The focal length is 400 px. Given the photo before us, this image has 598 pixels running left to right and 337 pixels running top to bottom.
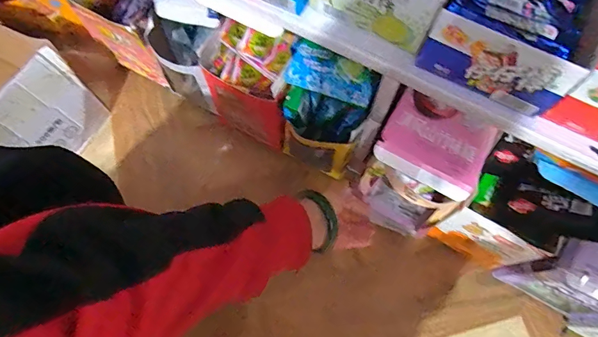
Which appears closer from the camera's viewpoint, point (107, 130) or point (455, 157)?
point (455, 157)

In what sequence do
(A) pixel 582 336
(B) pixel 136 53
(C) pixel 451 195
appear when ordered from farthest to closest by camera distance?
(B) pixel 136 53 → (A) pixel 582 336 → (C) pixel 451 195

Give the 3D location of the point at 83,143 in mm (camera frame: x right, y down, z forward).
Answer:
(-360, -41, 663)

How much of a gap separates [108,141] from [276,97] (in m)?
0.35

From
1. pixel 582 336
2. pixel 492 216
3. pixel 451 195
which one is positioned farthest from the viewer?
pixel 582 336

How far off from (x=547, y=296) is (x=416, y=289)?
0.18 meters

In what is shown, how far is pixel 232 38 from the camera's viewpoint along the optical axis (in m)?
0.50

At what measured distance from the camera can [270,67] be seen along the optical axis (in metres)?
0.52

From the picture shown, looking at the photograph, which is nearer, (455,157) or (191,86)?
(455,157)

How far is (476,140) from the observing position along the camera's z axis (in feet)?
1.47

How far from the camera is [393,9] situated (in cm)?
35.1

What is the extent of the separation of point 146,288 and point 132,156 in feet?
1.57

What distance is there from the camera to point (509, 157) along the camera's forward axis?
0.49 meters

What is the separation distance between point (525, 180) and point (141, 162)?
0.58 metres

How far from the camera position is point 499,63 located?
1.080 ft

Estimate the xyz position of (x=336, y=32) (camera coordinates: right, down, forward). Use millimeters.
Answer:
(39, -140, 408)

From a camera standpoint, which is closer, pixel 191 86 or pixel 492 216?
pixel 492 216

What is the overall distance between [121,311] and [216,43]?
36.3cm

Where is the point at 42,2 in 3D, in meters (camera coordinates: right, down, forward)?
(-0.428, -0.276, 0.662)

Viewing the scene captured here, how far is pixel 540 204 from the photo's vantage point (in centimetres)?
44.8

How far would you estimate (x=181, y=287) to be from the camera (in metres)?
0.29

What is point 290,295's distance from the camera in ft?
1.97

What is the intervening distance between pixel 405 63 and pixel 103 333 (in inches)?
13.31
